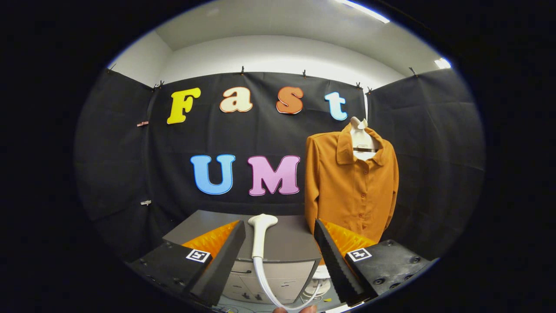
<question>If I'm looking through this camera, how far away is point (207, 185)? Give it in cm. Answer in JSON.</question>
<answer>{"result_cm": 88.2}</answer>
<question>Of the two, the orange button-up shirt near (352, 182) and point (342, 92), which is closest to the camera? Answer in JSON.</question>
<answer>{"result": "orange button-up shirt near (352, 182)"}</answer>
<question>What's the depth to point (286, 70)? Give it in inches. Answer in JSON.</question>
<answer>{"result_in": 37.6}</answer>
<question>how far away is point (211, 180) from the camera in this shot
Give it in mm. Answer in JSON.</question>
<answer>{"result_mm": 889}</answer>
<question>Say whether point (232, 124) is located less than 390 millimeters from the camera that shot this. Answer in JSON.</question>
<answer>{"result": false}</answer>
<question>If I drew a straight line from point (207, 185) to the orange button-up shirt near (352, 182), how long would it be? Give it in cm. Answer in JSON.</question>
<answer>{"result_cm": 87.9}</answer>
